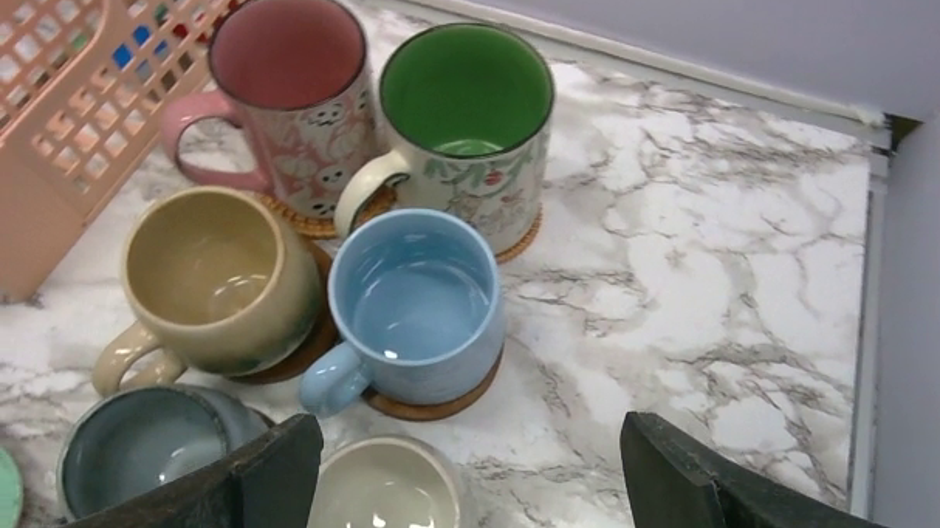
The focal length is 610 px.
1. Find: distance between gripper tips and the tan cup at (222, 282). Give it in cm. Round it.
30
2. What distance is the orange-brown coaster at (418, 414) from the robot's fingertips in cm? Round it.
25
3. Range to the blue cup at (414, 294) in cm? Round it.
41
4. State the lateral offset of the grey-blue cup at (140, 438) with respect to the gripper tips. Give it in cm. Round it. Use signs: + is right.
-19
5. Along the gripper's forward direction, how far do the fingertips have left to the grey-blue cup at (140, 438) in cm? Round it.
10
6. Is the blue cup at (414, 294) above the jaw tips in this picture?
yes
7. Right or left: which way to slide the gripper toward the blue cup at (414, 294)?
left
